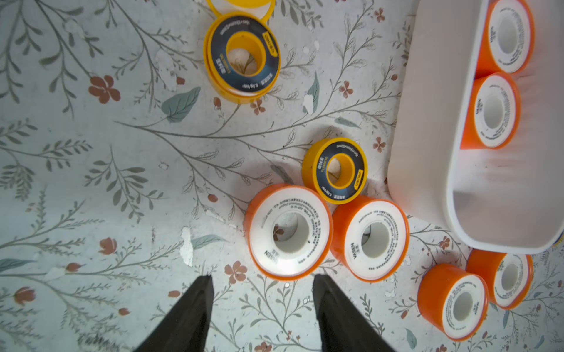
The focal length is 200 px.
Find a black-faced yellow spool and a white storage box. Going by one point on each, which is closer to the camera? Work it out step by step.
Black-faced yellow spool: at (339, 189), depth ≈ 17.4 cm
White storage box: at (492, 194), depth ≈ 23.0 cm
Depths: 17.4 < 23.0
Closer to the camera: black-faced yellow spool
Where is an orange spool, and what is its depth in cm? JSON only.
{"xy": [453, 291], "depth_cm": 20.9}
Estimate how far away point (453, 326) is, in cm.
21.3
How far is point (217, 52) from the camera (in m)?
0.14
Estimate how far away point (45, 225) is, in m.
0.13
